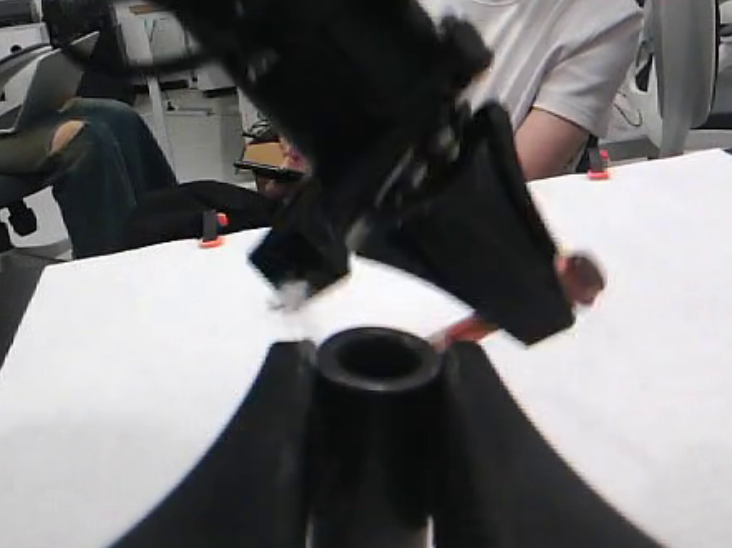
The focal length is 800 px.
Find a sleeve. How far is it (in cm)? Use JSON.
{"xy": [576, 92], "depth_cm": 99.4}
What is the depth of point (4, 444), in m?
0.43
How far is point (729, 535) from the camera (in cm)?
31.6
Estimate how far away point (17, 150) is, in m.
1.79
